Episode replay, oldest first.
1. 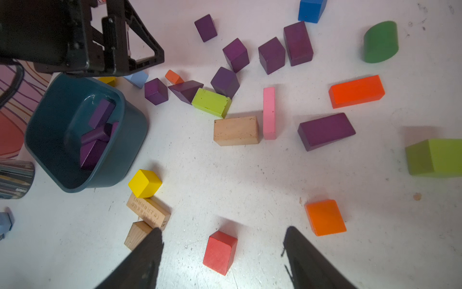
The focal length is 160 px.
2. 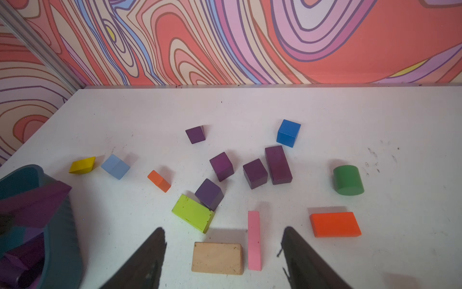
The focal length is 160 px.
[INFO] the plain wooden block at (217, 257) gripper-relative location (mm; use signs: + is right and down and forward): [-8, 116, 56]
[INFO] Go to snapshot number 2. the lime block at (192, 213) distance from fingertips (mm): 166
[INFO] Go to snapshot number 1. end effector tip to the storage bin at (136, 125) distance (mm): 247
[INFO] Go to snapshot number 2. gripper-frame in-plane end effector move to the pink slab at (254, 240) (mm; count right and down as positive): [38, 102]
